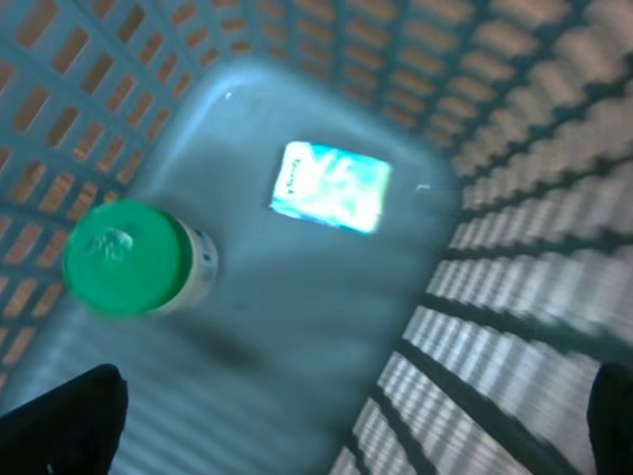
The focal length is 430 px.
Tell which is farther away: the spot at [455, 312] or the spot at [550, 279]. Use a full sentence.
Given the spot at [455, 312] and the spot at [550, 279], the farther one from the lens is the spot at [455, 312].

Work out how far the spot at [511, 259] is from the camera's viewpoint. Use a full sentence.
The photo places the spot at [511, 259] at a depth of 20.4 cm.

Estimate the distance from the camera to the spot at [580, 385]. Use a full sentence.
Relative to the camera, the spot at [580, 385] sits at a depth of 12.0 cm.

